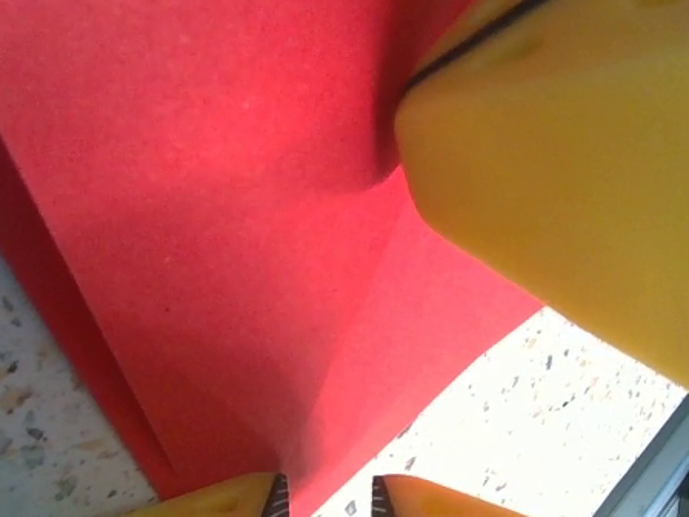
- Estimate depth: the spot at 389,454.
- Approximately 11.0 centimeters
- Need the farther of the spot at 43,428 and the spot at 522,320 from the camera.
- The spot at 522,320
- What depth does the camera see the spot at 231,11 at?
- Approximately 6.7 centimeters
